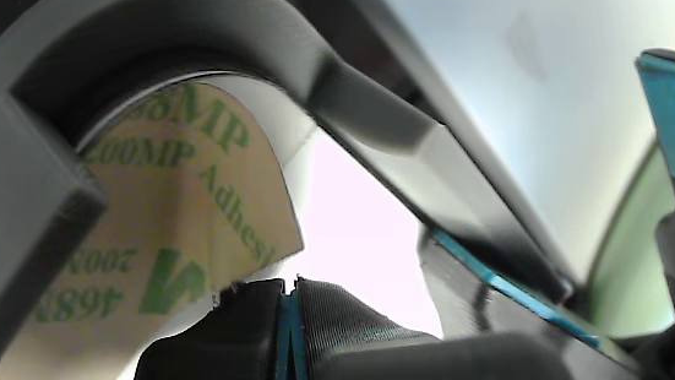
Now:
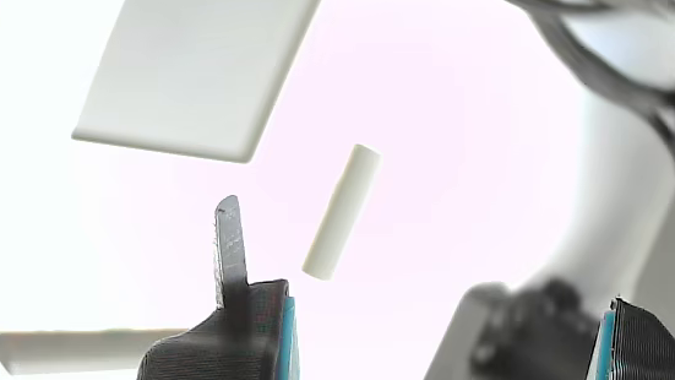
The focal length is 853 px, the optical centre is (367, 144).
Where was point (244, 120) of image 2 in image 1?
out of view
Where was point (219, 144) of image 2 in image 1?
out of view
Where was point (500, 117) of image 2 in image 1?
out of view
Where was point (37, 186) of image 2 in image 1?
out of view
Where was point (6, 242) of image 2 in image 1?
out of view
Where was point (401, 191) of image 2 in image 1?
out of view
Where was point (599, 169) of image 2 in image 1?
out of view
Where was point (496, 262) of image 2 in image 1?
out of view
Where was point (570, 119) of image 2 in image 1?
out of view
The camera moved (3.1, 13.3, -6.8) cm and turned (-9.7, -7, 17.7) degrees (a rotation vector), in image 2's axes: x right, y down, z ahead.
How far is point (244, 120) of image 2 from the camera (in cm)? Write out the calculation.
Same point in image 1: out of view, so can't triangulate
Depth by eye: about 26.7 cm
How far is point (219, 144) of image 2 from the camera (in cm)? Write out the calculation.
Same point in image 1: out of view, so can't triangulate
Depth by eye: about 26.2 cm
